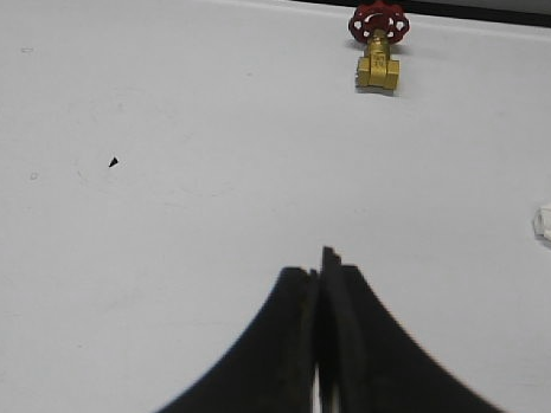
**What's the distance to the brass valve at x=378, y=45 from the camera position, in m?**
Around 0.472 metres.

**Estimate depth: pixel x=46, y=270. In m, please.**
Around 0.364 metres.

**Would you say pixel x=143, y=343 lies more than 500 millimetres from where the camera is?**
No.

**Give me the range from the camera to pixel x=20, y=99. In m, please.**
Around 0.451 metres.

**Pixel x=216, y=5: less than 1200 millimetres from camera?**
Yes.

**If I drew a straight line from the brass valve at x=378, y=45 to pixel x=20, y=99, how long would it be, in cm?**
Around 28.2 centimetres.

